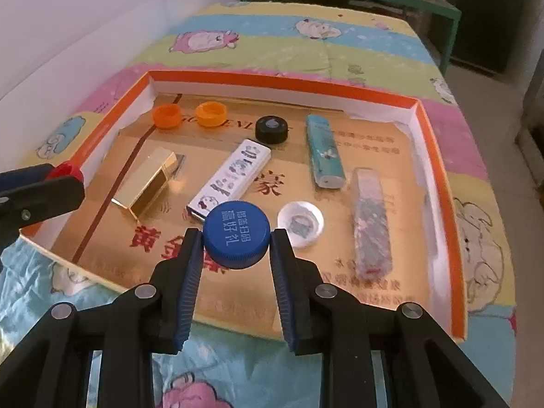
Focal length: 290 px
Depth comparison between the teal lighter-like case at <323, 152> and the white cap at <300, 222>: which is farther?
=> The teal lighter-like case
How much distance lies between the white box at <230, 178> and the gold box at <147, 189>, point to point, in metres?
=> About 0.063m
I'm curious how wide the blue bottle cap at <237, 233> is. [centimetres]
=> About 2.8cm
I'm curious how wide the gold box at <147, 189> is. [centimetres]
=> About 2.7cm
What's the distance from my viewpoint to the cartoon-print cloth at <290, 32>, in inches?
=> About 17.7in
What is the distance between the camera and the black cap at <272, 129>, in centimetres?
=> About 24.6cm
